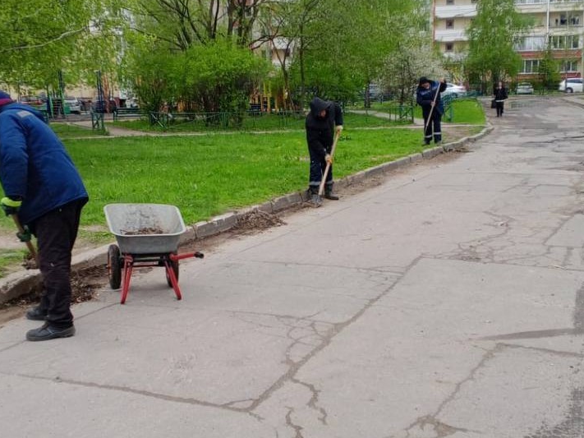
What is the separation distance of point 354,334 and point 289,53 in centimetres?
2797

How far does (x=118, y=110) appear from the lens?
33064mm

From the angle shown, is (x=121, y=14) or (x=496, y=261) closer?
(x=496, y=261)

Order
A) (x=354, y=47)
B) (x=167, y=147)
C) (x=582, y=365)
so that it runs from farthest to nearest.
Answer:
(x=354, y=47) > (x=167, y=147) > (x=582, y=365)

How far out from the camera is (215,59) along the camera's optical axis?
24.4 meters

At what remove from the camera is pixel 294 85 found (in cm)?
3120

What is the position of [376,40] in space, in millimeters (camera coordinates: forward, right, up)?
(27463, 3361, 7086)

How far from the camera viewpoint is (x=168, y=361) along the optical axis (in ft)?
15.3

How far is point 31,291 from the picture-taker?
21.2ft

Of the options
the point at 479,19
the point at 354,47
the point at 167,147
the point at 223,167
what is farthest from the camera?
the point at 479,19

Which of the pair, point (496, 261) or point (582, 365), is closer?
point (582, 365)

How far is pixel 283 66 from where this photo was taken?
29824 mm

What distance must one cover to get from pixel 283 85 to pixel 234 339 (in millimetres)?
27101

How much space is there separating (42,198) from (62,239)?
351 mm

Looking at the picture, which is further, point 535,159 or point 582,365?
point 535,159

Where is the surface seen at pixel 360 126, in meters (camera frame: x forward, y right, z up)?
(26.78, 2.63, 3.59)

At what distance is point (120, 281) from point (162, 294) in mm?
477

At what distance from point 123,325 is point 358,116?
27.4 meters

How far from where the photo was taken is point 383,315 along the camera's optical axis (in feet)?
17.9

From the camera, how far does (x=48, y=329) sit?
5229mm

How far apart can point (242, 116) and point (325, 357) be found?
2264cm

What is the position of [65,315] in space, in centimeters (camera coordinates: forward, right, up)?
(524, -172, -73)

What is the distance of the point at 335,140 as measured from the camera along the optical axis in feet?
36.3
